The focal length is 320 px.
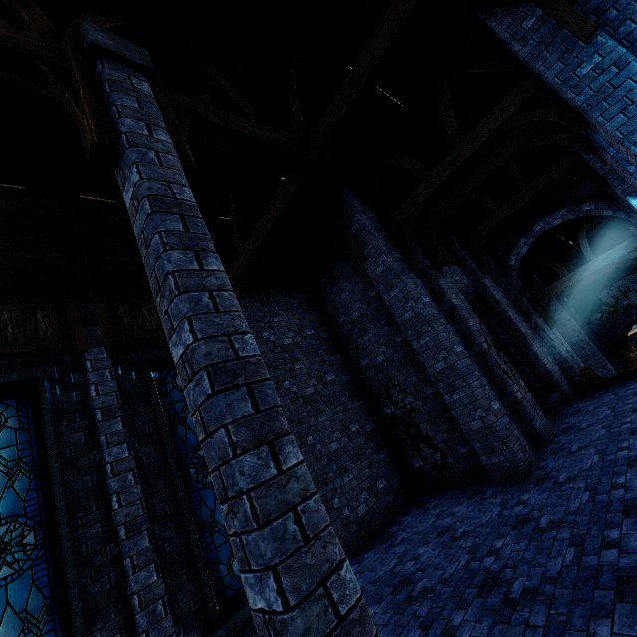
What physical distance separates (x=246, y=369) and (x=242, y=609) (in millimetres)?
5641

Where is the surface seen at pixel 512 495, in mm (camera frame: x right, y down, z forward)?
(3723, 3397, 6125)

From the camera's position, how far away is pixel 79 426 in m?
5.61

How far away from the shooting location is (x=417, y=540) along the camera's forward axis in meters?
6.19

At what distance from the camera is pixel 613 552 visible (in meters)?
3.54

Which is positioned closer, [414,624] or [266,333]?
[414,624]

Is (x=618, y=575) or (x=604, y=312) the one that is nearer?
(x=618, y=575)

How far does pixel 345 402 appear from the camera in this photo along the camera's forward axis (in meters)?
9.26

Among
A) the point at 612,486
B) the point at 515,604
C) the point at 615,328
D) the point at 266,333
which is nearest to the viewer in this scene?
the point at 515,604

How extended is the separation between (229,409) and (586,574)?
4309 mm

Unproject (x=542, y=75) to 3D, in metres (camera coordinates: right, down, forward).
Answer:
(4.20, -4.56, 5.96)

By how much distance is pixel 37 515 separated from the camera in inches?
194

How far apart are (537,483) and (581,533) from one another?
2.18m

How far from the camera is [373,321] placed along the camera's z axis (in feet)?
30.8

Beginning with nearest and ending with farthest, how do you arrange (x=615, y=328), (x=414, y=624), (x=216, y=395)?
(x=216, y=395) → (x=414, y=624) → (x=615, y=328)

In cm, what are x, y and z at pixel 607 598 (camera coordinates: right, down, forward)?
(276, 267, 304)

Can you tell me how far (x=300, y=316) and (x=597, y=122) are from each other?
25.7 ft

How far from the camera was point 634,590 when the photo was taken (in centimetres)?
298

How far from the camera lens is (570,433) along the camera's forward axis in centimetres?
783

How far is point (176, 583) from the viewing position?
17.2 ft

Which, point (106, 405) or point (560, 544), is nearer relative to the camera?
point (560, 544)

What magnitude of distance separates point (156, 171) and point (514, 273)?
15.2m

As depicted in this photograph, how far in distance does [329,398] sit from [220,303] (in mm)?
7017
